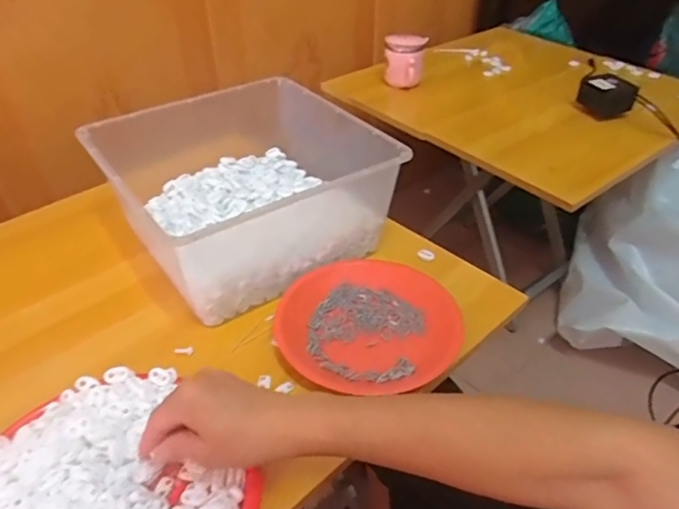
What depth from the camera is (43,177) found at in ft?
3.047

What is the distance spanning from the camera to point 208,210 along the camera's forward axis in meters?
0.689

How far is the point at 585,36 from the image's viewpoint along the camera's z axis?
4.327ft

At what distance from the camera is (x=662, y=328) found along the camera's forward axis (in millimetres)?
994

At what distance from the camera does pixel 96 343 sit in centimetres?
58.3

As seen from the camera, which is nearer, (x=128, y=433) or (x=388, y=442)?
(x=388, y=442)

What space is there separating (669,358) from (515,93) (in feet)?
1.974

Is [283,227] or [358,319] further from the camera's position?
[283,227]

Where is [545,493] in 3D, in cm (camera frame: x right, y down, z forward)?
(13.5, 15.8, 34.5)

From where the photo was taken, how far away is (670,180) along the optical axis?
105.1 centimetres

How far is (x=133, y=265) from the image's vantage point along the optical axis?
664 mm

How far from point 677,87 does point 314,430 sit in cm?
106.3

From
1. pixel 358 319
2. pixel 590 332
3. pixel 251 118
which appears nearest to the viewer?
pixel 358 319

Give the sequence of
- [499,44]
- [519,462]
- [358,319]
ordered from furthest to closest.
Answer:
[499,44] > [358,319] > [519,462]

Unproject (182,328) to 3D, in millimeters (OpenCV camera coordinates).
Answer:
(-174, 83, 592)

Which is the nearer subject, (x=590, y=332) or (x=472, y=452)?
(x=472, y=452)

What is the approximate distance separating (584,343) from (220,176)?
0.840 meters

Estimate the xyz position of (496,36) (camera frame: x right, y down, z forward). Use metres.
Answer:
(0.366, -0.505, 1.261)

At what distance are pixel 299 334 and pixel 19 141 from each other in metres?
0.639

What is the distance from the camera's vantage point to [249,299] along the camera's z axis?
0.612 metres

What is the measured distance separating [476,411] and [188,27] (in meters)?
0.888

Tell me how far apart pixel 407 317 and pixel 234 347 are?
19.4 cm

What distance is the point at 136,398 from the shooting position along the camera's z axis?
0.475m
